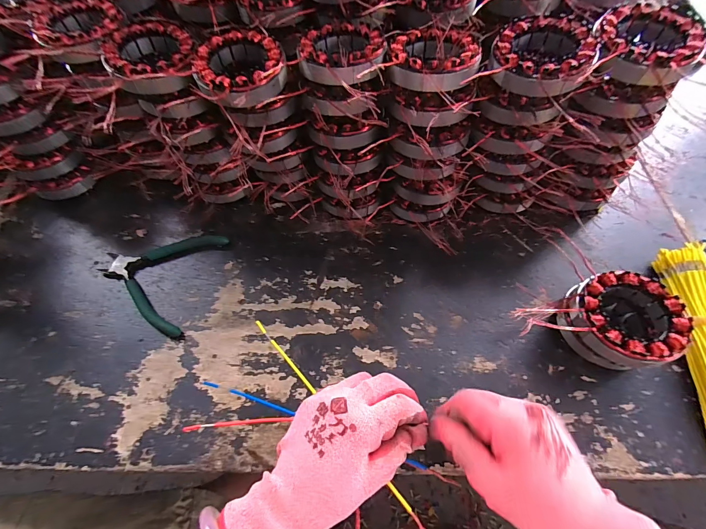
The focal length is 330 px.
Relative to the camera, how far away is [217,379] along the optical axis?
33.6 centimetres

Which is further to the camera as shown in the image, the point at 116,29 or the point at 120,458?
the point at 116,29

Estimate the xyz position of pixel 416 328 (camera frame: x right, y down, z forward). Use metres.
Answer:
(0.069, 0.070, 0.361)

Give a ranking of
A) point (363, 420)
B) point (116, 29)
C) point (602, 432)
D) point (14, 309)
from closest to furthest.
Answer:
point (363, 420) → point (602, 432) → point (116, 29) → point (14, 309)

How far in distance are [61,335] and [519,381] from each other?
1.610 feet

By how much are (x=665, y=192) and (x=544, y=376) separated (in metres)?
0.328

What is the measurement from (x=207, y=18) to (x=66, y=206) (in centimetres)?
32.0

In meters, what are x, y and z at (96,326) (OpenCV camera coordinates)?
(-0.288, 0.069, 0.370)

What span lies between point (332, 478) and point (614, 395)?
0.283 meters

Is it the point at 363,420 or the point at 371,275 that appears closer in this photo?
the point at 363,420

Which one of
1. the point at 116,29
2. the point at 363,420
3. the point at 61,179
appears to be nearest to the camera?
the point at 363,420

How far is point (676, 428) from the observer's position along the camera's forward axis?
299 mm

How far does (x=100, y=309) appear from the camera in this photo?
38.4 centimetres

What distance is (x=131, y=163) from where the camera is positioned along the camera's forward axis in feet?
1.424

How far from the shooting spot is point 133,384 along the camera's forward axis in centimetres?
33.6

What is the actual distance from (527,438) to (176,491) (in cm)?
45.2

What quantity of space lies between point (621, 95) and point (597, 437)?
0.317 meters

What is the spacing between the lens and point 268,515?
0.702 ft

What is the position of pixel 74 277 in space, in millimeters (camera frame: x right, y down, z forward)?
(-340, 16, 404)

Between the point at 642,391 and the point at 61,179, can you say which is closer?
the point at 642,391

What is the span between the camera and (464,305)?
375 mm

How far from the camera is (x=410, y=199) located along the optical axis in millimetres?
406

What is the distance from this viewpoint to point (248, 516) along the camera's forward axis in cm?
21.5
